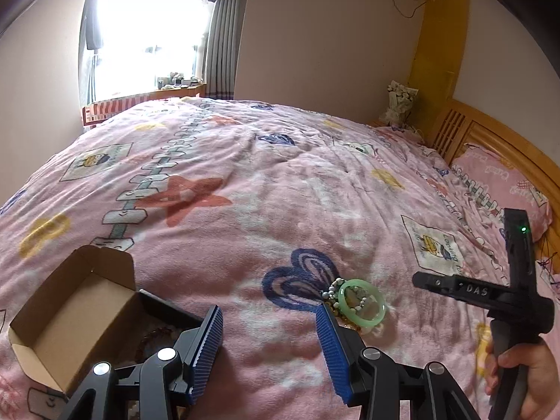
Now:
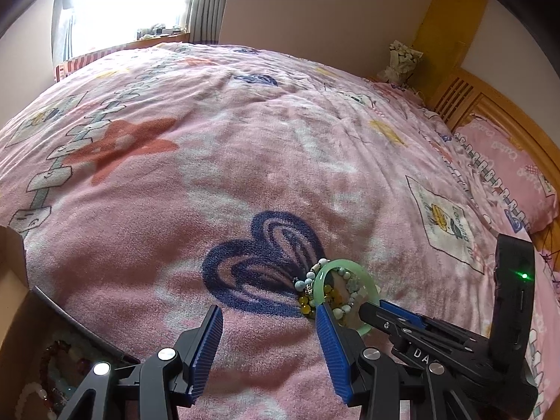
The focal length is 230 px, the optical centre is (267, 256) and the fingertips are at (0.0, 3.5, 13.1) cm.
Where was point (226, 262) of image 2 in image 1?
[277, 280]
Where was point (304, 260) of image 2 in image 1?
[326, 279]
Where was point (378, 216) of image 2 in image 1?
[377, 248]
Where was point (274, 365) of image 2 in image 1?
[312, 342]
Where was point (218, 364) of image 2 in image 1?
[277, 340]
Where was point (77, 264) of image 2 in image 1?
[169, 279]
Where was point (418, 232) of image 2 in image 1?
[409, 257]
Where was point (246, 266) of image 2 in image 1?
[290, 283]
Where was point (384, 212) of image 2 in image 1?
[382, 245]
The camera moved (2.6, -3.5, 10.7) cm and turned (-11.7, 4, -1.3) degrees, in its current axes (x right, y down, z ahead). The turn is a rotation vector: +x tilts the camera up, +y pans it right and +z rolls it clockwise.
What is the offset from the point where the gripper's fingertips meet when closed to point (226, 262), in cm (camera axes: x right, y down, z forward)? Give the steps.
Same point in image 1: (277, 280)
Lens distortion: small
Without the rotation = (277, 280) rotated by (11.7, -4, 1.3) degrees = (261, 233)
Parallax in x = 261 - 226 = 35 px
Pixels from centre = 261 - 267 = -6 px
Depth = (focal length × move right - pixels from centre × move ahead) / parallax = (230 × 2.6 - (-6) × 10.7) / 35 = (598 - (-64.2)) / 35 = 662.2 / 35 = 18.9 cm
Right of the camera = (x - centre x) × depth / focal length = (226 - 267) × 18.9 / 230 = -3.4 cm
Down from the camera = (y - centre y) × depth / focal length = (262 - 256) × 18.9 / 230 = 0.5 cm
From the fingertips = (right, down, depth) - fingertips = (-3.4, 0.5, 18.9) - (0.0, 3.5, 13.1) = (-3.4, -3.0, 5.8) cm
If I closed now, would that point be between the fingertips? no
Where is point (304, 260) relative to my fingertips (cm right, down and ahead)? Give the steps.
Same point in image 1: (326, 279)
Lens distortion: small
Without the rotation = (326, 279) rotated by (11.7, -4, 1.3) degrees = (309, 233)
Parallax in y = 233 - 260 = -27 px
Pixels from centre = 233 - 256 = -23 px
Depth = (focal length × move down - pixels from centre × move ahead) / parallax = (230 × (-3.5) - (-23) × 10.7) / (-27) = (-805 - (-246.1)) / (-27) = -558.9 / (-27) = 20.7 cm
Right of the camera = (x - centre x) × depth / focal length = (304 - 267) × 20.7 / 230 = 3.3 cm
Down from the camera = (y - centre y) × depth / focal length = (260 - 256) × 20.7 / 230 = 0.4 cm
From the fingertips = (right, down, depth) - fingertips = (3.3, 0.4, 20.7) - (0.0, 3.5, 13.1) = (3.3, -3.1, 7.6) cm
If I closed now, would that point be between the fingertips? no
